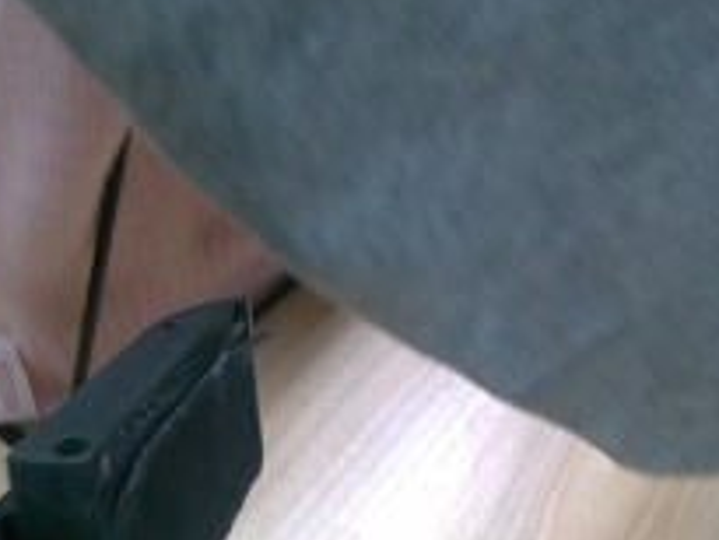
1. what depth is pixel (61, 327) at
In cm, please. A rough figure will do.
approx. 20 cm
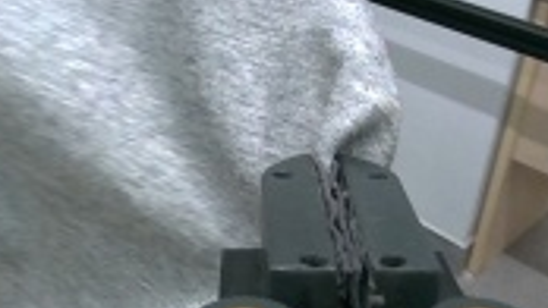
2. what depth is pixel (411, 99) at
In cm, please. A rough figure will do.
approx. 153 cm
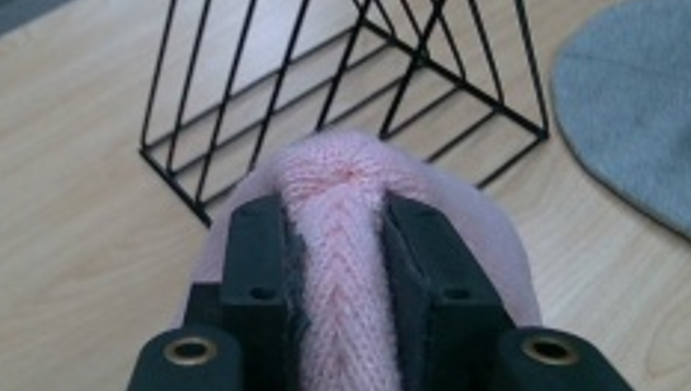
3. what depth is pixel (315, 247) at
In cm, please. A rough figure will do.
approx. 10 cm
